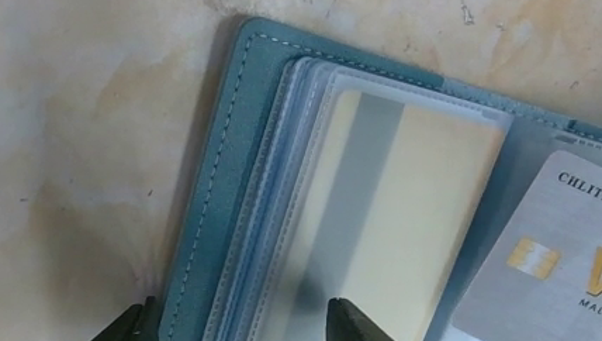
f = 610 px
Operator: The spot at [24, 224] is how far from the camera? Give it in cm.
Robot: 12.7 centimetres
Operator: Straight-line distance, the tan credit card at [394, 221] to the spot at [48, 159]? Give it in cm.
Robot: 8.4 centimetres
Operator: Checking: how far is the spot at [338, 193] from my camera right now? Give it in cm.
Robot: 14.5 centimetres
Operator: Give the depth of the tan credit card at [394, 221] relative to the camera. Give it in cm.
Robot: 15.6 centimetres
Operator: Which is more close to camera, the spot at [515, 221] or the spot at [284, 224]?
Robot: the spot at [284, 224]
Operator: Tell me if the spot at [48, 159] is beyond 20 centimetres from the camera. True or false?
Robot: false
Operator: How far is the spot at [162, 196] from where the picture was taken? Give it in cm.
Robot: 14.0 centimetres
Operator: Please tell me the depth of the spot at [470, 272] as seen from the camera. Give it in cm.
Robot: 17.3 centimetres
